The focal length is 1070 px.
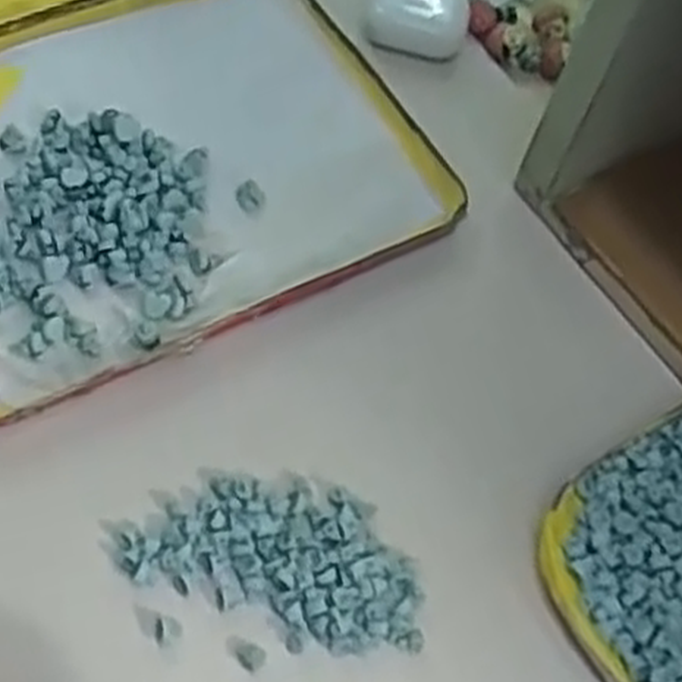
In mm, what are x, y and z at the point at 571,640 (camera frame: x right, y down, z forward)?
(82, 105, 406)

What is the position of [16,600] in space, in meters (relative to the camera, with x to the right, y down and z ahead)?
(-0.116, 0.092, 0.388)

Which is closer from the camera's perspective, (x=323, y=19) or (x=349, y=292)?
(x=349, y=292)

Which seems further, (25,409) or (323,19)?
(323,19)

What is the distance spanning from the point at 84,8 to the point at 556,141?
0.825 ft

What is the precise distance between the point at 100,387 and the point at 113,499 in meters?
0.05

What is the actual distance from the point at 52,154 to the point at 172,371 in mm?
126

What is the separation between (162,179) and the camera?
0.48 meters

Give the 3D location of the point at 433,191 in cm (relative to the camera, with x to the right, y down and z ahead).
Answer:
(4.3, -7.0, 50.0)

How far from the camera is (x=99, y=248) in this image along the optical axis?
0.46 meters

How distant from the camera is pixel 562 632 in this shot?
0.41 meters

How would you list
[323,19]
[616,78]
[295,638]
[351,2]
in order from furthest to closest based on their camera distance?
1. [351,2]
2. [323,19]
3. [616,78]
4. [295,638]

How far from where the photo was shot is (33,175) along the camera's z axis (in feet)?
1.55

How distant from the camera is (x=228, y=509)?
0.41m

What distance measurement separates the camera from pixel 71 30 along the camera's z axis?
0.54 metres

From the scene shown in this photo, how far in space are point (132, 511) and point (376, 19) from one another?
293 millimetres

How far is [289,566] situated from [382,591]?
0.04 meters

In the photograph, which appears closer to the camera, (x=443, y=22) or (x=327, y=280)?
(x=327, y=280)

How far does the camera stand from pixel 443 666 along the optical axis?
0.40 metres

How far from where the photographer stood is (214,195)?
488 mm

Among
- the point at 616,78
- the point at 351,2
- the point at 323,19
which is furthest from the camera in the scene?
the point at 351,2

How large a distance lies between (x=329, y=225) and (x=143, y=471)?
139mm

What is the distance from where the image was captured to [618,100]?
0.46 m
